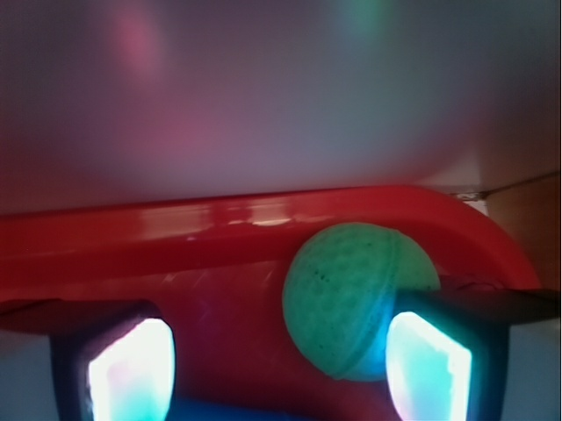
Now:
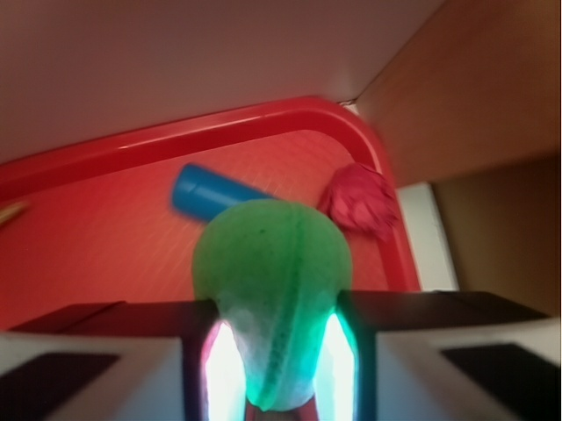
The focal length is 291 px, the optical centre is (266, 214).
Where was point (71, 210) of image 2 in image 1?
out of view
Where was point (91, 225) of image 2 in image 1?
out of view
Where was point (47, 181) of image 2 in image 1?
out of view
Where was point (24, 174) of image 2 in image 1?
out of view
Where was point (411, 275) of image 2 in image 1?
out of view
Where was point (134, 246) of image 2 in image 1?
out of view
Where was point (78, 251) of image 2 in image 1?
out of view
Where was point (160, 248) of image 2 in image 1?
out of view
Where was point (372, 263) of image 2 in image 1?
out of view
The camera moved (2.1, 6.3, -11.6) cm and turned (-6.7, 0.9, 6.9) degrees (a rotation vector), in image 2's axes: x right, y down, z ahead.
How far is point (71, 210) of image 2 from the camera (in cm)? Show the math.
Match in image 1: out of view, so can't triangulate
Depth by eye ≈ 19.4 cm
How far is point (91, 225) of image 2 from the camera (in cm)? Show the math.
Match in image 1: out of view, so can't triangulate
Depth by eye ≈ 19.6 cm
